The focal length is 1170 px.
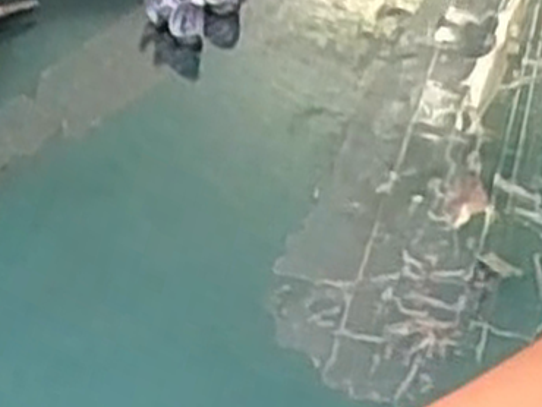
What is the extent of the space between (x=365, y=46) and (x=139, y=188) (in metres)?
0.111

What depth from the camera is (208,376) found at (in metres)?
0.355

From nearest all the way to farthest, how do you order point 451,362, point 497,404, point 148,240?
point 497,404
point 451,362
point 148,240

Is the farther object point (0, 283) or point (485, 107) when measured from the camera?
point (485, 107)

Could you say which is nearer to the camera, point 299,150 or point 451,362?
point 451,362

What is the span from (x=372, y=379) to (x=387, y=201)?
0.242 ft

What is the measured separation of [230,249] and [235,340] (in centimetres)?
3.5

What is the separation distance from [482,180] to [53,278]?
14.8 centimetres

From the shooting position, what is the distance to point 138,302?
14.73 inches

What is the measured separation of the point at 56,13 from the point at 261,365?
0.192 meters

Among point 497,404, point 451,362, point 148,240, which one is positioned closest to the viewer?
point 497,404

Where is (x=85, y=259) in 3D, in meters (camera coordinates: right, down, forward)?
(-0.062, 0.019, 0.387)

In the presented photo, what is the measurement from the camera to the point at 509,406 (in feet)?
0.871

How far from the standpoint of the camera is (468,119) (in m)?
0.423

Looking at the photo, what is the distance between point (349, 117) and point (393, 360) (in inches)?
4.29

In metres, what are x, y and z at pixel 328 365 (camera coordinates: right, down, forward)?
(0.018, 0.049, 0.355)

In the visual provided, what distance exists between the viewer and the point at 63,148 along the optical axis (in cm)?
42.3

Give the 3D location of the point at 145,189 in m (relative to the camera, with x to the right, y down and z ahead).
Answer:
(-0.044, -0.005, 0.407)

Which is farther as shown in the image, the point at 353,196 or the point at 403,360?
the point at 353,196

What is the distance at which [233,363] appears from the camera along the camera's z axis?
357 mm

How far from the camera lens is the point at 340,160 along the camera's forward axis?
41.6cm

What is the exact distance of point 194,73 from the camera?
1.469 ft

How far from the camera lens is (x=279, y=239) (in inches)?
15.28
